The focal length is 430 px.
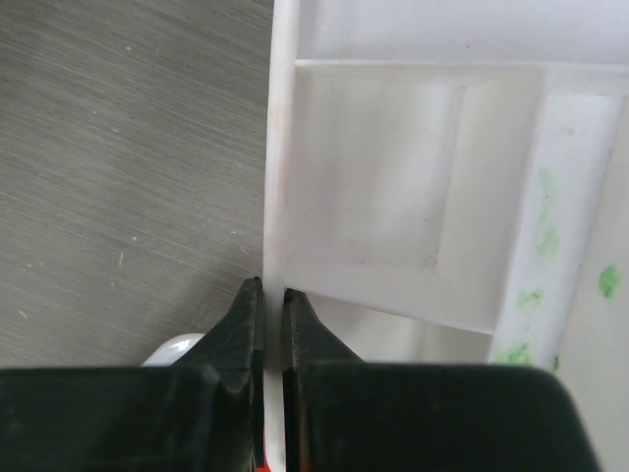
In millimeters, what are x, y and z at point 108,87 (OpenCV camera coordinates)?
(-163, -118, 326)

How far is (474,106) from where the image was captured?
198 mm

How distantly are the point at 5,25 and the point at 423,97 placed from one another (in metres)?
0.326

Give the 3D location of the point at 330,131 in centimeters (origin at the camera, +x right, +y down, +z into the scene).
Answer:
(0.7, -4.8, 19.7)

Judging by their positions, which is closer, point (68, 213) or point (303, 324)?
point (303, 324)

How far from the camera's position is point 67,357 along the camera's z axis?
389 mm

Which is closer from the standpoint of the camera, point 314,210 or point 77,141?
point 314,210

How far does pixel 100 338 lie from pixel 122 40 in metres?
0.262

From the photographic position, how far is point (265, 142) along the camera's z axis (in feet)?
1.116

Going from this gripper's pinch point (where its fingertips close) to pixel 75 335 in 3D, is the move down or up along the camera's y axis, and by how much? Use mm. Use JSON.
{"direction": "down", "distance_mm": 74}

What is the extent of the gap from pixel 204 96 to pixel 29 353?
0.297m

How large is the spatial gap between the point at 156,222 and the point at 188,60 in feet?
0.440

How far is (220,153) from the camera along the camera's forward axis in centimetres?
34.2

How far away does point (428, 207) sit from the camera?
20.4 centimetres

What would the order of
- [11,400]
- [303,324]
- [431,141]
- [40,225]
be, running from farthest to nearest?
[40,225] → [431,141] → [303,324] → [11,400]

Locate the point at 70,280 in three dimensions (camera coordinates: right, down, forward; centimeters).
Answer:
(-22.2, 4.1, 36.9)

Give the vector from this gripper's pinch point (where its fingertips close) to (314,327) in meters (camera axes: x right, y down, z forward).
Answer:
(0.013, 0.002, -0.049)

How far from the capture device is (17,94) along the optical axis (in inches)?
12.82

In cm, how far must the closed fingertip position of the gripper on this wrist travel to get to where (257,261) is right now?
22.2

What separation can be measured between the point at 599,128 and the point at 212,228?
27.1 centimetres

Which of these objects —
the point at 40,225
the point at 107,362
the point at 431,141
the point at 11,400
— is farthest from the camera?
the point at 107,362

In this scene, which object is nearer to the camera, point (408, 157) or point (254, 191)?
point (408, 157)

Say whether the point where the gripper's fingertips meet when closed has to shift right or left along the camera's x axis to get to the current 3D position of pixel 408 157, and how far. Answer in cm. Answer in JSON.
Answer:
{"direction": "right", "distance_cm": 5.6}

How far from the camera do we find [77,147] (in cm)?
33.8

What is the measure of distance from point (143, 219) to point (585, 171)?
311 millimetres

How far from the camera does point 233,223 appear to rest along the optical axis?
1.175ft

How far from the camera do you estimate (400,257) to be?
20.8 cm
